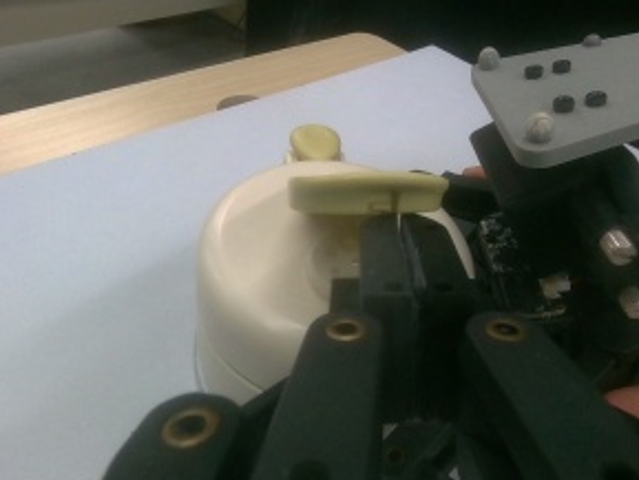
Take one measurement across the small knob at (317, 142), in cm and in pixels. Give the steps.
Real size ≈ 1.7 cm
Opposite edges: (290, 142), (339, 142)
Size in pixels = 339 - 290 = 49 px
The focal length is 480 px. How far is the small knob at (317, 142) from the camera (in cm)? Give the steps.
Distance from the camera = focal length * real size / size in pixels = 480 * 1.7 / 49 = 16.7 cm
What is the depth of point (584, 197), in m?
0.103
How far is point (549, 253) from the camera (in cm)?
11.9
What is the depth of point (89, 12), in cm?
132.6
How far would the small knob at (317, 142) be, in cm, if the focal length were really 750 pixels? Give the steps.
Distance from the camera = focal length * real size / size in pixels = 750 * 1.7 / 49 = 26.0 cm
